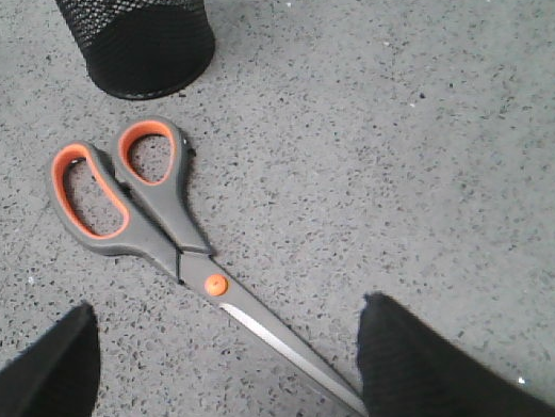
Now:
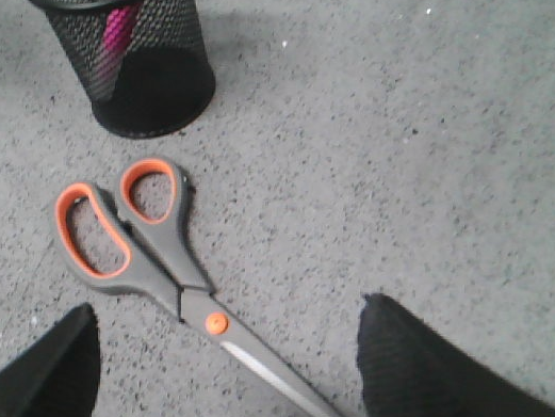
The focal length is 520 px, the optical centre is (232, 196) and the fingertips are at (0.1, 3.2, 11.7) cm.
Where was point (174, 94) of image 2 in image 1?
[173, 54]
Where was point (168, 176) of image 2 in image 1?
[168, 138]
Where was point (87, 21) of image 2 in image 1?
out of view
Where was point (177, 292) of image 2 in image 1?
[176, 254]
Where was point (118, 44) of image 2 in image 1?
[115, 0]
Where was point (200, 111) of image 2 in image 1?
[200, 73]
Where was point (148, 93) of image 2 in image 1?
[146, 53]
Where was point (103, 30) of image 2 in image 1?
out of view
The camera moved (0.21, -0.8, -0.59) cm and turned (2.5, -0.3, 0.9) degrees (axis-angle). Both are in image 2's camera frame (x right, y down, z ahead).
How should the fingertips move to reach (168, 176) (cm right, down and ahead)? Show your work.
In image 1: (168, 138)
Lens distortion: small
Corrected for the turn = (168, 138) rotated by (-2.5, 0.3, -0.9) degrees = (170, 162)
Parallax in y = 162 - 176 = -14 px
Pixels from centre = 162 - 196 = -34 px
Depth = (focal length * move down - pixels from centre * move ahead) / parallax = (520 * (-0.8) - (-34) * (-0.59)) / (-14) = (-416 - 20.06) / (-14) = -436.06 / (-14) = 31.1 cm
Right of the camera = (x - centre x) * depth / focal length = (168 - 232) * 31.1 / 520 = -3.8 cm
Down from the camera = (y - centre y) * depth / focal length = (176 - 196) * 31.1 / 520 = -1.2 cm
From the fingertips = (right, down, depth) - fingertips = (-3.8, -1.2, 31.1) - (0.1, 3.2, 11.7) = (-3.9, -4.4, 19.4) cm
Would the fingertips close on that exact spot? no
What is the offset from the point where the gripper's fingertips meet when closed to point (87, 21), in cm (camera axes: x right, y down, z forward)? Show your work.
In image 1: out of view, so can't triangulate
Depth by eye ≈ 25.6 cm
Right of the camera ≈ -7.0 cm
Down from the camera ≈ -8.5 cm
From the fingertips = (right, down, depth) - fingertips = (-7.0, -8.5, 25.6) - (0.1, 3.2, 11.7) = (-7.1, -11.7, 13.9) cm
Would the fingertips close on that exact spot? no
